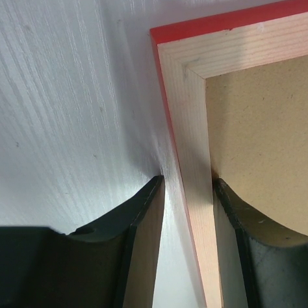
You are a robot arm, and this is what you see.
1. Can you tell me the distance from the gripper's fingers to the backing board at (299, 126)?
About 7 centimetres
